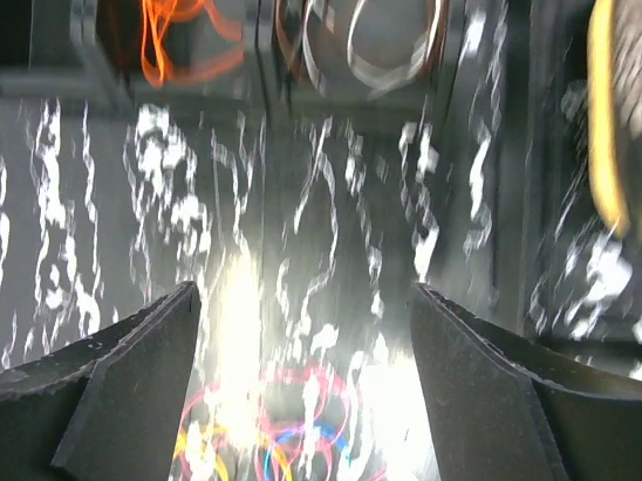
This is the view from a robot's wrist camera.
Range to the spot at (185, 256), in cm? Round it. Close to 38 cm.
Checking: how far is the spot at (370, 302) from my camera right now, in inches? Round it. Approximately 14 in.
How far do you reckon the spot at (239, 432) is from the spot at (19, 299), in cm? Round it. approx 23 cm
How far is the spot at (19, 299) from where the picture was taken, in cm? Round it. Around 41 cm.
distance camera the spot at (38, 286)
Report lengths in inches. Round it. Close to 16 in.
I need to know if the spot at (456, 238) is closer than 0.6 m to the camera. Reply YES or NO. YES
